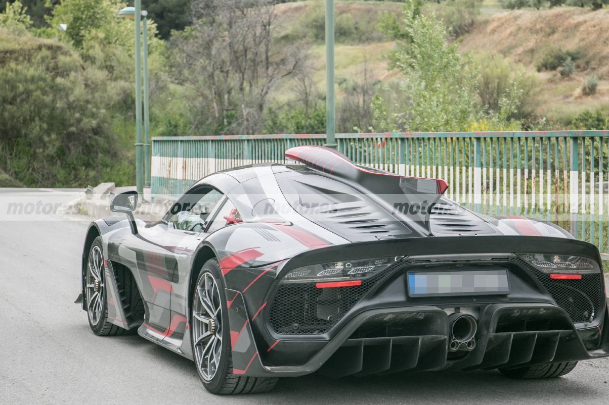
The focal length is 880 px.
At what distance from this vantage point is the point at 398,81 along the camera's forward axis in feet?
204

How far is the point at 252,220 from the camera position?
523 cm

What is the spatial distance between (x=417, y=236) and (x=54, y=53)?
43779 mm

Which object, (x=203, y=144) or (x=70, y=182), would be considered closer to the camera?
(x=203, y=144)

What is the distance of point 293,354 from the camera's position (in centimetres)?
455

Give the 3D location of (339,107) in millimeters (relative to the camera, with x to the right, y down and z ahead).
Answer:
(1810, -4982, 46192)

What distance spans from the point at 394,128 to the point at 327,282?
80.4 ft

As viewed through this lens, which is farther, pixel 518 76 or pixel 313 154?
pixel 518 76

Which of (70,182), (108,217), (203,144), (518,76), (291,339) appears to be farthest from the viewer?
(70,182)

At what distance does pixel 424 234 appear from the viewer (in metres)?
4.73

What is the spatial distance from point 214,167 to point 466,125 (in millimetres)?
11500

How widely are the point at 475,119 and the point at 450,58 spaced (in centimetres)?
213

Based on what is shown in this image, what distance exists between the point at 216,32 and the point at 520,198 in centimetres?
3241

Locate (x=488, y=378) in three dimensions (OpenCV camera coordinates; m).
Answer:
(1.17, 1.11, 5.58)

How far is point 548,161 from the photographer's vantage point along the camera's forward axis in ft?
29.8

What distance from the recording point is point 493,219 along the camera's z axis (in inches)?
217

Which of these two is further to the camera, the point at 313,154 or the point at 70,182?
the point at 70,182

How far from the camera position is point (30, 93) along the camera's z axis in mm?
41415

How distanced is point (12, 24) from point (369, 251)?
55078 mm

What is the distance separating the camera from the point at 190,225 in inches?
235

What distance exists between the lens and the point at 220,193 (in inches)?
227

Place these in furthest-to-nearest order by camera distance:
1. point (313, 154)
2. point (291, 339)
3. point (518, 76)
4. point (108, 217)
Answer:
point (518, 76)
point (108, 217)
point (313, 154)
point (291, 339)

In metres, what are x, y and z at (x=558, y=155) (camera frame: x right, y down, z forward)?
(2.55, -0.48, 8.90)
